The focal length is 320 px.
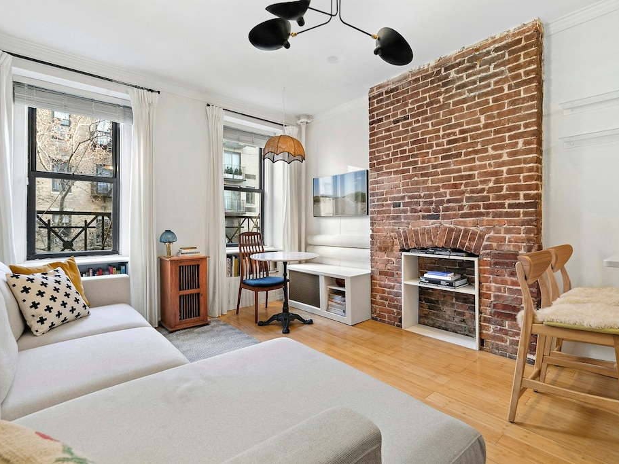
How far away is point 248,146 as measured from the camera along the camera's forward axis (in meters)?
4.74

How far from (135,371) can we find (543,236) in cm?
303

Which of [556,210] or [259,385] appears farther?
[556,210]

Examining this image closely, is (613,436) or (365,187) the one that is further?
(365,187)

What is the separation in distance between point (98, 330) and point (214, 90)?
2959 millimetres

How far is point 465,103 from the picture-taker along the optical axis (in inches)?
117

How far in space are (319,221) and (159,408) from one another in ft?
12.2

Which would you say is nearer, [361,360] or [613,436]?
[613,436]

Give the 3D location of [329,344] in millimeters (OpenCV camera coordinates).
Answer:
(184, 1055, 3016)

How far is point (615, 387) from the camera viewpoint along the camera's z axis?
7.03ft

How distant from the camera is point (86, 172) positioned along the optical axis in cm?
339

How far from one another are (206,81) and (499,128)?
3035mm

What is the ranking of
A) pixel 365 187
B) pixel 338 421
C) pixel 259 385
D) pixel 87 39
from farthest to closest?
1. pixel 365 187
2. pixel 87 39
3. pixel 259 385
4. pixel 338 421

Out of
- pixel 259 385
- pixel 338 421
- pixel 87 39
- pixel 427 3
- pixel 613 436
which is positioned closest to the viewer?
pixel 338 421

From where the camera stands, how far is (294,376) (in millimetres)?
1325

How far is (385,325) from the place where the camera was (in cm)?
356

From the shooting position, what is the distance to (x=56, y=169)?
10.6 ft

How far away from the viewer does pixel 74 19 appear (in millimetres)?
2510

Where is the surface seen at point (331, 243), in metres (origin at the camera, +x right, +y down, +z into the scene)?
(0.31, 0.16, 4.44)

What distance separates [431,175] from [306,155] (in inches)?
85.3

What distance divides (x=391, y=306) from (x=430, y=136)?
1.85m

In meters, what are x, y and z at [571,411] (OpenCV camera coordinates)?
(1.55, 1.06, 1.90)

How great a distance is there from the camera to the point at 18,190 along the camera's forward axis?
2983mm
